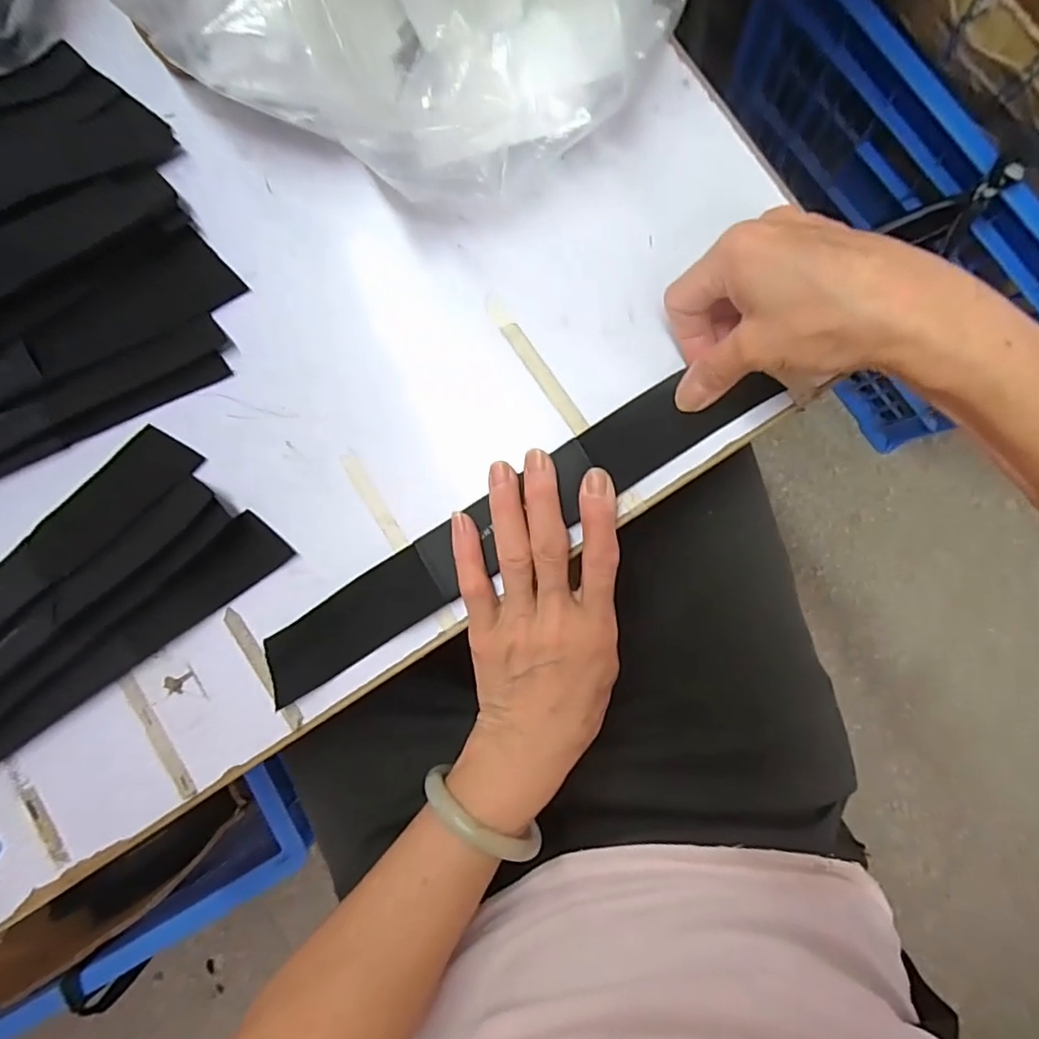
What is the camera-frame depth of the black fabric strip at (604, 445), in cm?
30.3
